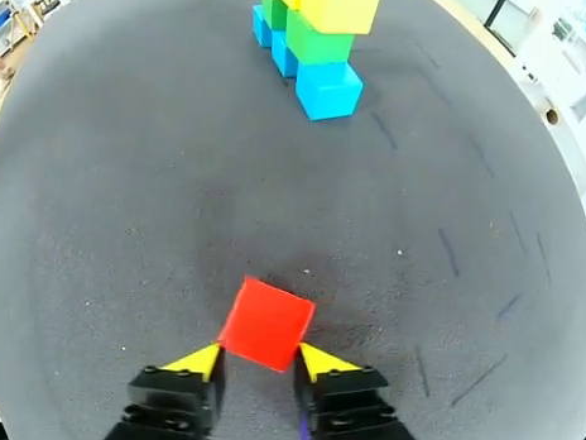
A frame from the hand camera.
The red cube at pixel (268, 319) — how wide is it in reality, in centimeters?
about 2.8 centimetres
